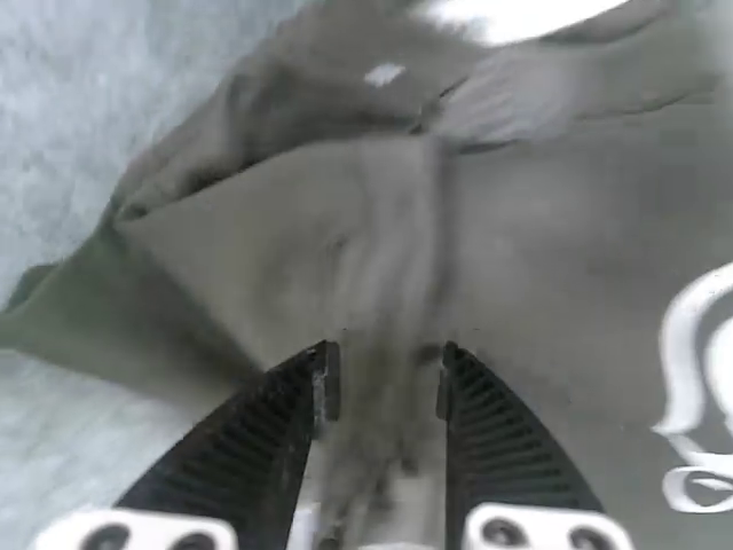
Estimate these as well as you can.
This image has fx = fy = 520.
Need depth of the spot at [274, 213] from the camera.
13.2 cm
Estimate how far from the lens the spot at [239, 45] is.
12.7 cm
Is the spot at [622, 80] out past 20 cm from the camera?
no
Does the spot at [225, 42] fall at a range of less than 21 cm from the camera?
yes
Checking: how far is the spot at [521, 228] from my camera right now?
13.1 cm
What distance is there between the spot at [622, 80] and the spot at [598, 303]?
5.4 cm
